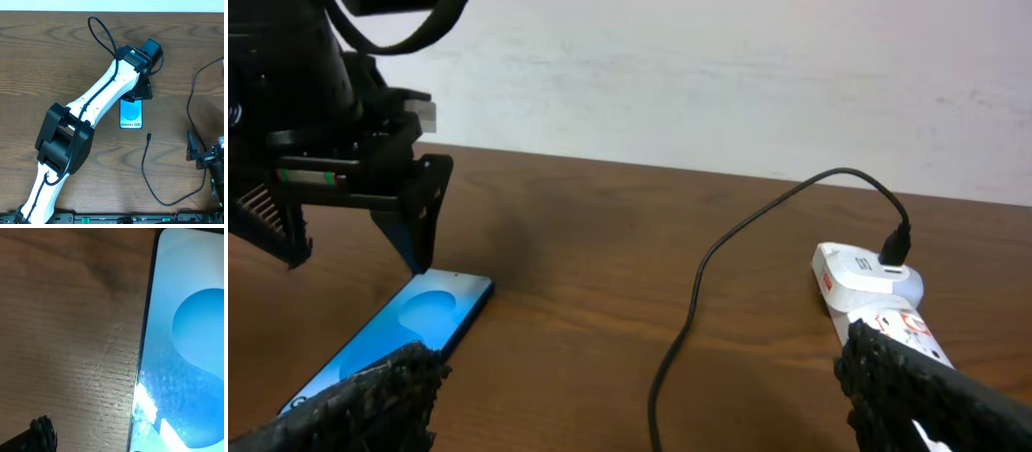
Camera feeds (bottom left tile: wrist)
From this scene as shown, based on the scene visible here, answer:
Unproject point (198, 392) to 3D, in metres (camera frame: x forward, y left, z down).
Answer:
(0.148, -0.050, 0.031)

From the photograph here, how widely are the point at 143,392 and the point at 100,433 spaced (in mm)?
49

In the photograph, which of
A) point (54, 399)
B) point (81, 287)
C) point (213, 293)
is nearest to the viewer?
point (213, 293)

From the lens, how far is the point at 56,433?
190 mm

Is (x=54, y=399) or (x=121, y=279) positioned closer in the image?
(x=121, y=279)

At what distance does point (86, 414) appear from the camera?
7.09 inches

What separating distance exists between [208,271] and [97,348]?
78 millimetres

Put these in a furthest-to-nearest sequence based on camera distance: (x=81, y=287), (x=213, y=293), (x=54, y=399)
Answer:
1. (x=54, y=399)
2. (x=81, y=287)
3. (x=213, y=293)

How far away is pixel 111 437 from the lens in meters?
0.182

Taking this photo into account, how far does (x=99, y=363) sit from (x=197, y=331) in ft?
0.208

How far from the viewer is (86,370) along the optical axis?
17.0cm

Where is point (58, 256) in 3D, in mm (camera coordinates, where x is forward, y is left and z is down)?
(153, 28, -45)

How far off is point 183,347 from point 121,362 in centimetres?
4.0

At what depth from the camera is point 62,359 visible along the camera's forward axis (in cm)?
17.2

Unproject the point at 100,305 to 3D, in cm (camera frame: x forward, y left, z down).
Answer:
(15.5, 0.6, -1.9)

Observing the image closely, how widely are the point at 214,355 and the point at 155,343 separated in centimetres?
3.4

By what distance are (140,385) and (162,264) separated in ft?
0.229

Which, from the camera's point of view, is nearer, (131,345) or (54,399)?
(131,345)

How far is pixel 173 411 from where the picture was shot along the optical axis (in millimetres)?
156

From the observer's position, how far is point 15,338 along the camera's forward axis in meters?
0.174

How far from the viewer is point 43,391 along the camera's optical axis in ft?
0.595

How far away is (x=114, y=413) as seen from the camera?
175mm

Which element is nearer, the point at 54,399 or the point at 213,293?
the point at 213,293
